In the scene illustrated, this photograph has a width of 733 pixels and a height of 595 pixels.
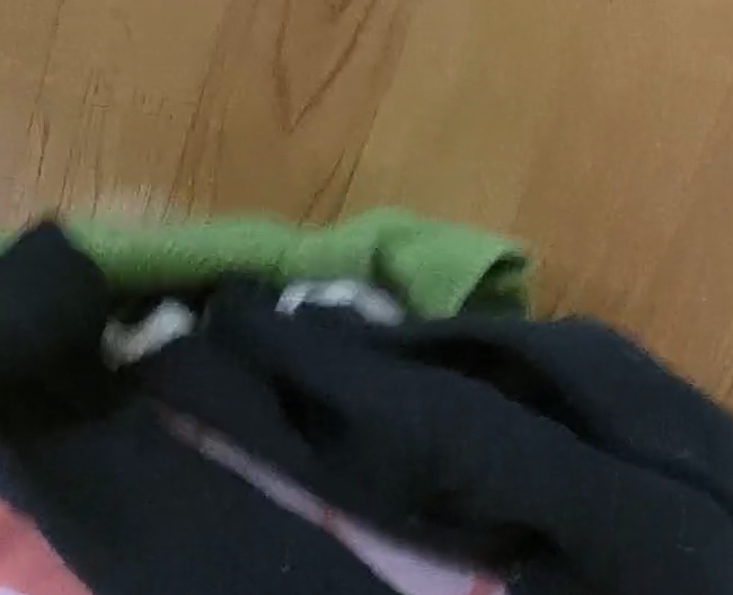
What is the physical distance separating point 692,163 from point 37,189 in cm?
33.4

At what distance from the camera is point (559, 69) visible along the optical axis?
39.5 centimetres

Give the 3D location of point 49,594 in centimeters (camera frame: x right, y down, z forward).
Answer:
(-8.4, 7.8, 20.4)

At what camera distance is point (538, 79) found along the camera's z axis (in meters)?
0.40

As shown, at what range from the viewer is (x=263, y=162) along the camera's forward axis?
41.8 centimetres

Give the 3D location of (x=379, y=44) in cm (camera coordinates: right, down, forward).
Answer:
(0.9, -12.3, 39.9)

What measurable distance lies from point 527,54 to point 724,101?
10.2cm

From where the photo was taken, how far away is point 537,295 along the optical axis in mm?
429

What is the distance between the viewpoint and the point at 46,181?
419 mm

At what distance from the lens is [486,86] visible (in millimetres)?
401

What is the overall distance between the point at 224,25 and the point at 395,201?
0.394ft

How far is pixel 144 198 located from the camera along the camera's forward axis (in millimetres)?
423

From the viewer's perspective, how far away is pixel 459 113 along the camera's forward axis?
0.41m

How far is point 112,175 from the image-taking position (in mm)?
419

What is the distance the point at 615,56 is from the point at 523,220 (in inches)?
3.75

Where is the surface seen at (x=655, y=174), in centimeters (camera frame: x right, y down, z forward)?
(14.5, -6.5, 40.6)
